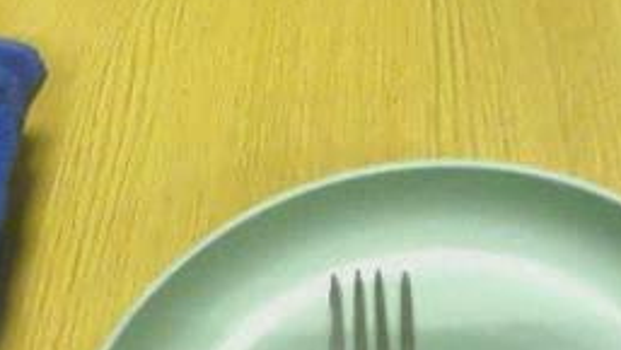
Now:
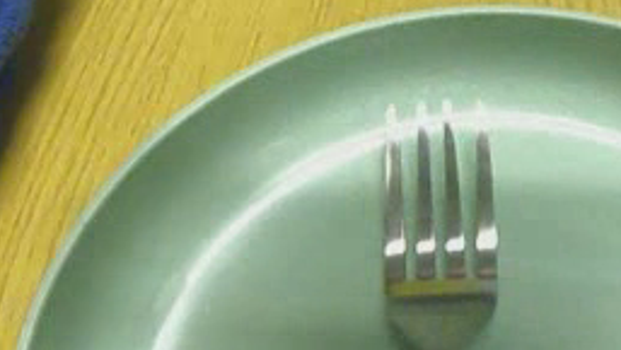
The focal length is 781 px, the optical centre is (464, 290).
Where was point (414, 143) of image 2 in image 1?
[350, 290]
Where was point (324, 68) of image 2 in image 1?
[254, 235]
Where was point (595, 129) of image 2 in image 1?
[482, 256]
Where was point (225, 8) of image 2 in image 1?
[167, 171]
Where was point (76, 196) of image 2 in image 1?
out of view
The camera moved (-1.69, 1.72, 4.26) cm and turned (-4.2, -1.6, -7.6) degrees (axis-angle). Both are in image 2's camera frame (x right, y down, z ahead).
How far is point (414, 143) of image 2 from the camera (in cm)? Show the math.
Same point in image 1: (350, 290)
Lens distortion: too large to triangulate
Estimated depth ≈ 17.7 cm
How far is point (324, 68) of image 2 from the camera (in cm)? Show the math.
Same point in image 1: (254, 235)
Lens distortion: too large to triangulate
Estimated depth ≈ 16.7 cm
